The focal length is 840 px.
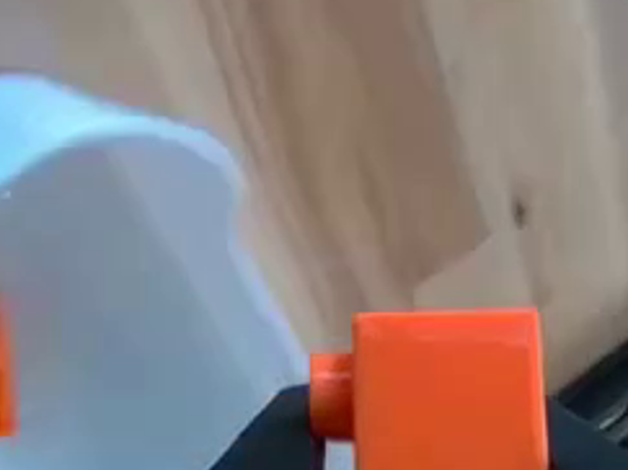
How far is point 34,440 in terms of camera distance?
0.744ft

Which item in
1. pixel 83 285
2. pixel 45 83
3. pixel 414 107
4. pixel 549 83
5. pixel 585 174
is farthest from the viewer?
pixel 585 174

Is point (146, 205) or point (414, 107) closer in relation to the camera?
point (146, 205)

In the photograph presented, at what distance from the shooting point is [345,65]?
234 millimetres

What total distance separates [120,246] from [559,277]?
0.556 feet

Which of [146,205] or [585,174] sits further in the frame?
[585,174]

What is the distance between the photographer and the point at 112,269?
220mm

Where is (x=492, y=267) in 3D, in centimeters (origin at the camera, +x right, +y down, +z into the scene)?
(6.2, 1.2, 29.1)

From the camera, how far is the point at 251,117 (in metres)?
0.226

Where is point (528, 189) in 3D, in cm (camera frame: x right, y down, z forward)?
(7.3, -1.5, 28.6)

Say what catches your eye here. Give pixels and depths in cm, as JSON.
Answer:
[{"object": "orange brick", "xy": [453, 468], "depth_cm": 8.0}]

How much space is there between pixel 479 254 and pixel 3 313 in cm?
15.5

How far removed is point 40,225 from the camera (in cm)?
20.6

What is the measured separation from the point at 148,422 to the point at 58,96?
0.098m

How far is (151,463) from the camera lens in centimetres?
24.9

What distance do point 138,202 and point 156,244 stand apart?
1.3cm

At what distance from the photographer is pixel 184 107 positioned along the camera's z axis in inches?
8.46

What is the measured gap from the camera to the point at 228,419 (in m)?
0.257
